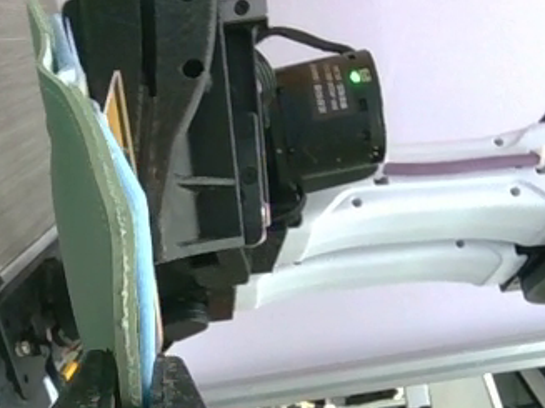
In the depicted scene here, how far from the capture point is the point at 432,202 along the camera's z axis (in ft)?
1.46

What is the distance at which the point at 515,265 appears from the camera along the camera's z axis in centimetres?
50.8

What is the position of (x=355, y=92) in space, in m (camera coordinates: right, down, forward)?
(0.036, -0.051, 0.353)

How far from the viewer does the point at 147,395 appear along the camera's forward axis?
0.11 meters

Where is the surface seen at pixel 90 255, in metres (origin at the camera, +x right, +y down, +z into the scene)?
(-0.035, 0.010, 0.137)

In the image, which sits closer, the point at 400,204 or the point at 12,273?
the point at 400,204

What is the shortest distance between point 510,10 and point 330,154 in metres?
0.49

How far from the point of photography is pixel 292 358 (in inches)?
34.43

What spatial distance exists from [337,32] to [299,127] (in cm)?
44.4

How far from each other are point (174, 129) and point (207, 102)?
0.03 metres

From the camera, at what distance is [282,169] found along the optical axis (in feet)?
1.20

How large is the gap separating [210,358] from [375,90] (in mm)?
584

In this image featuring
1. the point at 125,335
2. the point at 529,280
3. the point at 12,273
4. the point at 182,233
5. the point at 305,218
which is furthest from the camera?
the point at 529,280

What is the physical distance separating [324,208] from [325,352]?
485 mm

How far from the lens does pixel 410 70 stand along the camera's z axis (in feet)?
2.58

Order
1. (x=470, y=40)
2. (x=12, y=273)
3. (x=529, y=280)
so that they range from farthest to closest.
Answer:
(x=470, y=40) > (x=529, y=280) > (x=12, y=273)

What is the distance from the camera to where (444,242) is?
0.49 m

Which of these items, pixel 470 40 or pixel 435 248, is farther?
pixel 470 40

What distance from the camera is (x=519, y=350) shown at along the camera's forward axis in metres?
0.87

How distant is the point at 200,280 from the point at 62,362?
0.510ft

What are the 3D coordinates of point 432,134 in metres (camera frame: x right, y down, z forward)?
(0.161, -0.070, 0.806)

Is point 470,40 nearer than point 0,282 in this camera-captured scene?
No

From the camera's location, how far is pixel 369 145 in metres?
0.36
